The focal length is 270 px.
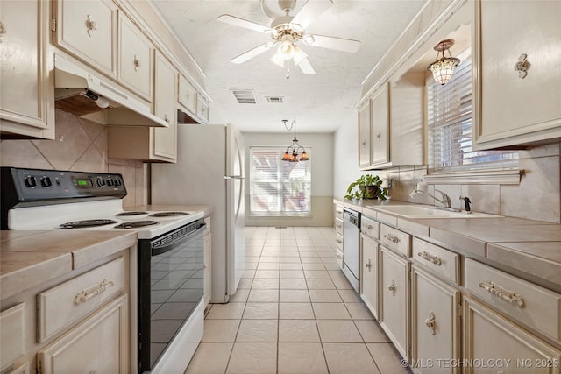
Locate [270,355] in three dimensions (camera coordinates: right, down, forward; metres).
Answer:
(-0.07, 1.13, 1.80)

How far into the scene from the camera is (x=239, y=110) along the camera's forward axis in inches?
201

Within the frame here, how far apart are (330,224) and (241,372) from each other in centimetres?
572

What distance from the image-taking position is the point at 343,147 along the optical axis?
19.9ft

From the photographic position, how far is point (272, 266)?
12.2 ft

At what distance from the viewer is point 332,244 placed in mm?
5031

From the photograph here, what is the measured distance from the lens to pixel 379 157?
9.53ft

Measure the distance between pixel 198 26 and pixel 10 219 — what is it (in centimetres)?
204

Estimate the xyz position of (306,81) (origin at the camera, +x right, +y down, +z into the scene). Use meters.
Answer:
(0.35, -1.44, 3.64)

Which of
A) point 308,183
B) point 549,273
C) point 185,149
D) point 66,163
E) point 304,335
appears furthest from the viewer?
point 308,183

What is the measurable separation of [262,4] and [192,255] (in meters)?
1.92

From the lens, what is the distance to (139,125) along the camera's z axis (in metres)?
1.96

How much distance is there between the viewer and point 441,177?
228 cm

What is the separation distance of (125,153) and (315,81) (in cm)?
260

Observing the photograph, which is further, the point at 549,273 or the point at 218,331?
the point at 218,331

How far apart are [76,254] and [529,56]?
185cm

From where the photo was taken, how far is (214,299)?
2.57 meters

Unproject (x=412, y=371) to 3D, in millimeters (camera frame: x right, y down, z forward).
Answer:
(767, 1075, 1561)

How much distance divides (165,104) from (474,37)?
220cm

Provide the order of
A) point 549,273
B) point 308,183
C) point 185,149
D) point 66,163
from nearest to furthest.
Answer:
1. point 549,273
2. point 66,163
3. point 185,149
4. point 308,183

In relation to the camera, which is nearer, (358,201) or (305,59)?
(305,59)

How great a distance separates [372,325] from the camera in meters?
2.18

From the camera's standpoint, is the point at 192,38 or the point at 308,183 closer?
the point at 192,38
